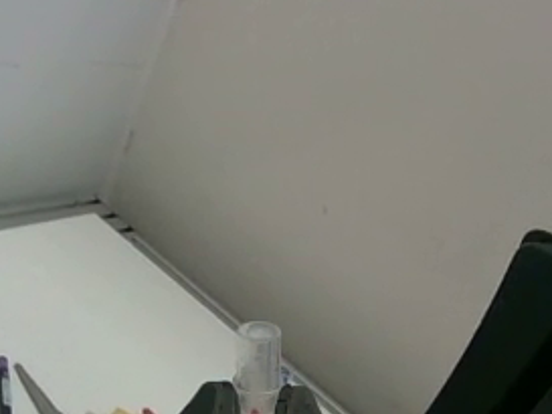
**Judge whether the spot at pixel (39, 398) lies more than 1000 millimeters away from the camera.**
Nope

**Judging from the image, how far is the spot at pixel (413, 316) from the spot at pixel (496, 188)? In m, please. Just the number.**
0.165

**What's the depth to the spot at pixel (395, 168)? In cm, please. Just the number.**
84.2

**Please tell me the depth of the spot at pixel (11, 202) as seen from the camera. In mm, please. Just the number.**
910

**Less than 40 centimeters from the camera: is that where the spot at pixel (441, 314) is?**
Nope

